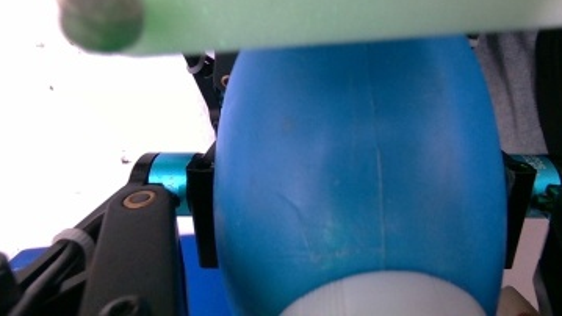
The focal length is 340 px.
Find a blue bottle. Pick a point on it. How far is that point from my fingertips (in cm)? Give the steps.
Where the fingertips would meet: pixel (343, 150), depth ≈ 11.4 cm
Blue bottle: pixel (359, 175), depth ≈ 6.2 cm
Ahead = object depth − fingertip depth = 6.2 − 11.4 = -5.2 cm
Right of the fingertips ≈ -0.2 cm
Down from the fingertips ≈ 0.1 cm
Total distance = √(ahead² + right² + down²) = √((-5.2)² + (-0.2)² + 0.1²) = 5.2 cm
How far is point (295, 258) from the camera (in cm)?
6.0
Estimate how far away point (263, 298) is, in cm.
6.2
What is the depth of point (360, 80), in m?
0.066
